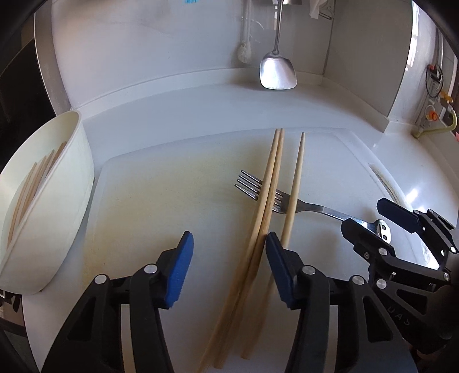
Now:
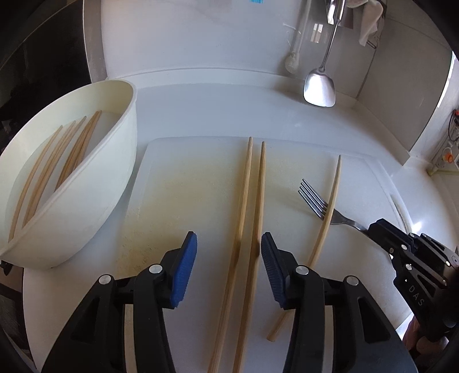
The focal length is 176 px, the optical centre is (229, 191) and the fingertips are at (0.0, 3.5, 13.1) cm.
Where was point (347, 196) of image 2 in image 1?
[313, 176]
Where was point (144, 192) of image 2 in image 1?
[98, 212]
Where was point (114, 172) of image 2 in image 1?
[69, 198]
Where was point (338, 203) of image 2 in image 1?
[302, 186]
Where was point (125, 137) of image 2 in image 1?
[72, 165]
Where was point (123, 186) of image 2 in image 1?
[82, 209]
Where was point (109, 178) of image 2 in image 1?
[65, 204]
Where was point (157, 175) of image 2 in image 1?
[108, 193]
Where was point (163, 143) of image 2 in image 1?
[115, 161]
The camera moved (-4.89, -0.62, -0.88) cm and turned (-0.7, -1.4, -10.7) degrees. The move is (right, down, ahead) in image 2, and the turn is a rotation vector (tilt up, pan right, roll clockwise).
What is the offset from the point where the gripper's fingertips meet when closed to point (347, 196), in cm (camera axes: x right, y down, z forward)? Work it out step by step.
Same point in image 1: (313, 176)
Lens distortion: too large to triangulate
Estimated depth ≈ 17.7 cm
Right of the camera ≈ 14.1 cm
Down from the camera ≈ 0.6 cm
From the fingertips = (right, down, depth) - fingertips = (14.1, 0.6, 17.7) - (0.0, 3.5, 13.1) = (14.1, -2.9, 4.6) cm
Is that point where the fingertips would close? no
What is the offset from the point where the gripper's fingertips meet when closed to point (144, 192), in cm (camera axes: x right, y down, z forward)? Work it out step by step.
Same point in image 1: (98, 212)
Lens distortion: too large to triangulate
Estimated depth ≈ 15.4 cm
Right of the camera ≈ -8.1 cm
Down from the camera ≈ 0.1 cm
From the fingertips = (right, down, depth) - fingertips = (-8.1, 0.1, 15.4) - (0.0, 3.5, 13.1) = (-8.1, -3.4, 2.3) cm
Is that point where the fingertips would close? no
